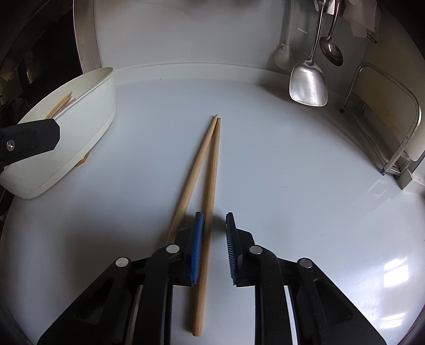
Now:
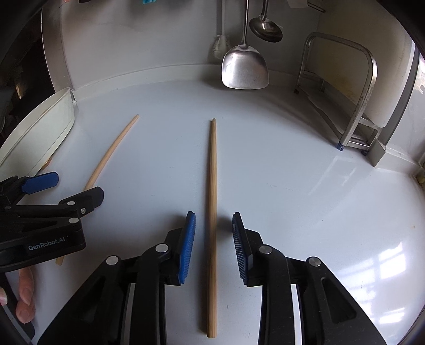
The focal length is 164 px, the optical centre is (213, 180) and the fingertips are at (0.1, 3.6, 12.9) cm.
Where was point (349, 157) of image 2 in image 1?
[383, 180]
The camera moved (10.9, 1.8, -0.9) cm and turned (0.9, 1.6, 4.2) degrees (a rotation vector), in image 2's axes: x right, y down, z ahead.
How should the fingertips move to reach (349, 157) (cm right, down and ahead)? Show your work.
Match in image 1: (383, 180)
Lens distortion: too large to triangulate
Estimated depth ≈ 18.7 cm
Right of the camera ≈ 21.1 cm
Down from the camera ≈ -3.5 cm
From the fingertips = (right, down, depth) - fingertips = (21.1, -3.5, 18.7) - (0.1, 3.6, 12.9) = (21.0, -7.1, 5.8) cm
Between the fingers? no
